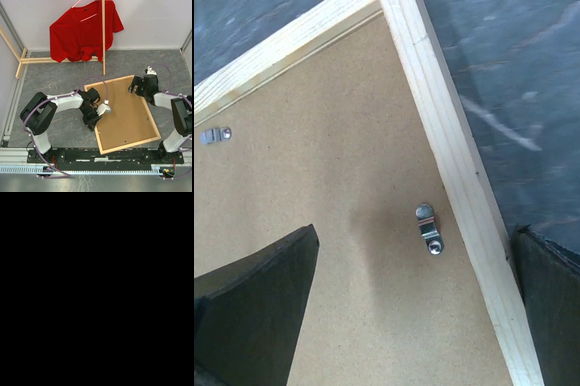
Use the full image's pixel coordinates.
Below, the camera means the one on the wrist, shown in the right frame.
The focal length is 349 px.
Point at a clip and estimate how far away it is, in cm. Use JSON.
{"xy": [429, 229], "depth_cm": 15.7}
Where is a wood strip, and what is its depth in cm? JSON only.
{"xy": [455, 161], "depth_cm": 14.5}
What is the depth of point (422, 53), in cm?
14.9
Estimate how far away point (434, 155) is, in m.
0.149
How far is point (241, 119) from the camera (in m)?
0.196
